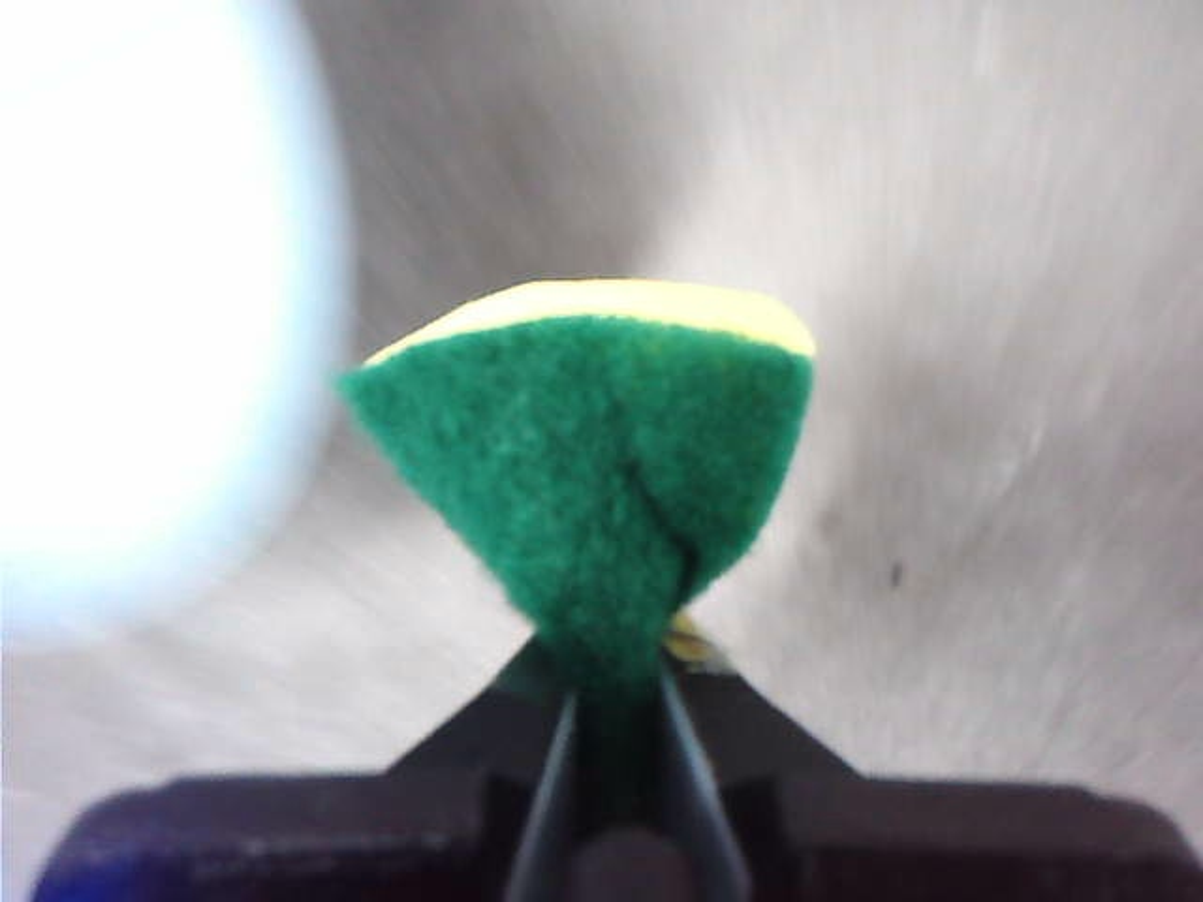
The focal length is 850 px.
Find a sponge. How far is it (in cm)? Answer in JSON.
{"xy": [594, 427], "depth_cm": 10.2}
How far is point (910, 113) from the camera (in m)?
0.270
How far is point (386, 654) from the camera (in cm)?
26.1
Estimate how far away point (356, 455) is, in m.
0.268
